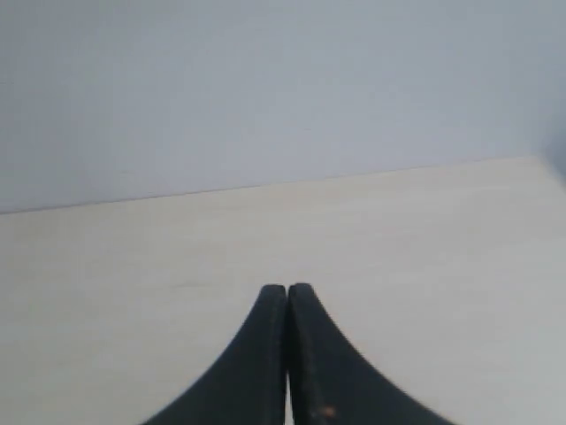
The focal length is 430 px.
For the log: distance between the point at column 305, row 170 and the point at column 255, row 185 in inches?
2.7 inches

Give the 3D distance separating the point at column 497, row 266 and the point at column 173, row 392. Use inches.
13.8 inches

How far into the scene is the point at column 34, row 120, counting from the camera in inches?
17.8 inches

